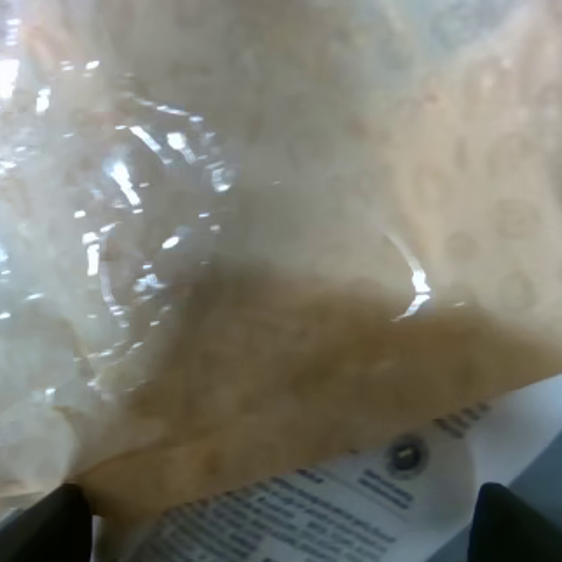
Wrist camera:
With respect to the fingers, the package at <34, 302> is located on the left.
The forward offset of the package at <34, 302> from the gripper's fingertips along the gripper's axis is 0.7 centimeters.
